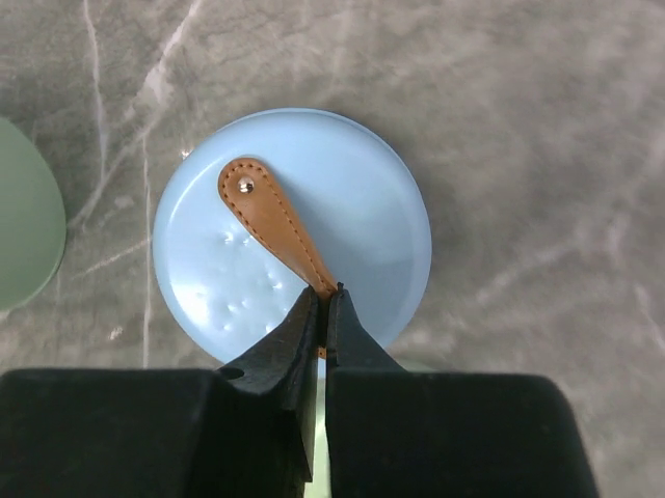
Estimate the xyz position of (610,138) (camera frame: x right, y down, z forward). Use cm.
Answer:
(11.7, -4.7, 17.6)

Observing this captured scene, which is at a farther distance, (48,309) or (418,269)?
(48,309)

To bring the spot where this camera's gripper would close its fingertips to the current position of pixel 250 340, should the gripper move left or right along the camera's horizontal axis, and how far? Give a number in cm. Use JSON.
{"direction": "left", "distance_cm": 2.9}

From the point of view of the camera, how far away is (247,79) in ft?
0.58

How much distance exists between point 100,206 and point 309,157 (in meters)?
0.12

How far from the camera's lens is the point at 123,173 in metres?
0.19

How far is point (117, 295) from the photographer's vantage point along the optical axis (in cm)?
20.2

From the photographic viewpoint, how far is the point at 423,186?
0.602ft

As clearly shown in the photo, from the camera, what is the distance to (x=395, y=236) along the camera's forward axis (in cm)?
14.5

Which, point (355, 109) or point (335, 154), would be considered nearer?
point (335, 154)

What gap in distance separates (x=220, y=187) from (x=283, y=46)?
0.08 metres

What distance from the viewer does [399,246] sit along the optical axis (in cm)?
14.6

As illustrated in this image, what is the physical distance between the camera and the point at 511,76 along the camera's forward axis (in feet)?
0.56

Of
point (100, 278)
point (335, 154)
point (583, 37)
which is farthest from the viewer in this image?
point (100, 278)

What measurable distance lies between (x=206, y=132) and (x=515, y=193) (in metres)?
0.14

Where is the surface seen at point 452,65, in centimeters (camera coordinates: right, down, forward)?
(4.7, -7.6, 17.1)

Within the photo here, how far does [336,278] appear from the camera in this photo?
146 millimetres

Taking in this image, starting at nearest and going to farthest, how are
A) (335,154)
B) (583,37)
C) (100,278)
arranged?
(335,154) < (583,37) < (100,278)

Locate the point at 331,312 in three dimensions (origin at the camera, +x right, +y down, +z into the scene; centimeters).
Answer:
(-0.2, 1.8, 11.4)

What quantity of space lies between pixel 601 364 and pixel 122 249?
0.792 ft

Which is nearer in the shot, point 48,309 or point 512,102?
point 512,102

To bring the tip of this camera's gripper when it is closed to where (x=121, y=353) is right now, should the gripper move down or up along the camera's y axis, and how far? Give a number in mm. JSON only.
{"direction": "down", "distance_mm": 37}

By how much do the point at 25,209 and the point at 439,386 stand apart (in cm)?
19.9

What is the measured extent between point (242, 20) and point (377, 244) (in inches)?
4.40

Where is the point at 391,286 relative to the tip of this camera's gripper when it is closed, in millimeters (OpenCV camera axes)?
(24, -4, 0)

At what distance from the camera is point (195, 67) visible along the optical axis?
0.575 ft

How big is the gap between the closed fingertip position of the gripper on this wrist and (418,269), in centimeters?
3.5
